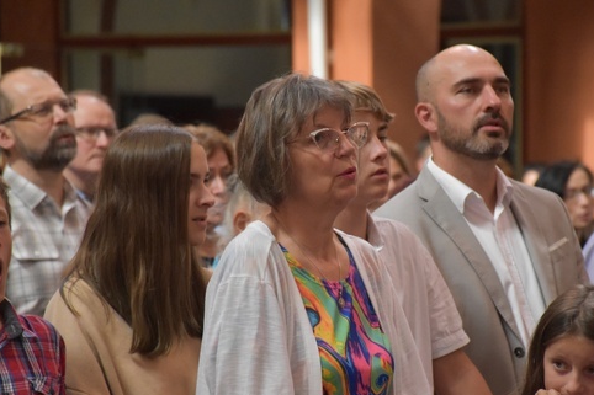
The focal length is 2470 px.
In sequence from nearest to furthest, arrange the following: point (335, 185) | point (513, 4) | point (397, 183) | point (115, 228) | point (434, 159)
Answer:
point (335, 185) < point (115, 228) < point (434, 159) < point (397, 183) < point (513, 4)

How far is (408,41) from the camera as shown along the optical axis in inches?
664

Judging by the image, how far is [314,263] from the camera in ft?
16.5

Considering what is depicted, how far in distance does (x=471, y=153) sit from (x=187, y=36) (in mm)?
14079

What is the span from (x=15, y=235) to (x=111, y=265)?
9.68 ft

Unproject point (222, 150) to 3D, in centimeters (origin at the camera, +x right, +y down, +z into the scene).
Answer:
(-29, -18, 958)

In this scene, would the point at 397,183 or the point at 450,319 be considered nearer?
the point at 450,319

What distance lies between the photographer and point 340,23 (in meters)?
16.9

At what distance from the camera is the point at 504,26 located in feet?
72.4

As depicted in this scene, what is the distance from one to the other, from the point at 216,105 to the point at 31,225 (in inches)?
488

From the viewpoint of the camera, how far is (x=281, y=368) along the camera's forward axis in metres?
4.62

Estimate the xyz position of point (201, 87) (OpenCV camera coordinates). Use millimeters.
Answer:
(-831, -954, 21550)

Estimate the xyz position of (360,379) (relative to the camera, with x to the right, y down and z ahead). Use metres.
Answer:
(0.13, 0.36, 4.87)

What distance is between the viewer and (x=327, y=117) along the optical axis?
16.4ft

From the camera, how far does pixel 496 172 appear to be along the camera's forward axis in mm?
7586

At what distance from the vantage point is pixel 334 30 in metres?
17.0

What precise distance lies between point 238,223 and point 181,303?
1.68 meters

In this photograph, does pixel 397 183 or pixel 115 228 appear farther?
pixel 397 183

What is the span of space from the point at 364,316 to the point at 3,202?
1165 mm

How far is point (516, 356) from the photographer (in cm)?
701

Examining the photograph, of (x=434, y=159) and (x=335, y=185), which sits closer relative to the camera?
(x=335, y=185)

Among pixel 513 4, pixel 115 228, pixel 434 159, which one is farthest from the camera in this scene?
pixel 513 4

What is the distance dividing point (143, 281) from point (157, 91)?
609 inches
